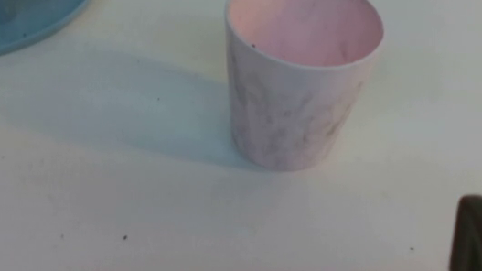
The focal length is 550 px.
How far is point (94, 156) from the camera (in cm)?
29.3
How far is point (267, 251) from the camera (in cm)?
26.4
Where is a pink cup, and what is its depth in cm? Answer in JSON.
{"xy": [305, 36], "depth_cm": 31.4}
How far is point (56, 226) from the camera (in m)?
0.259
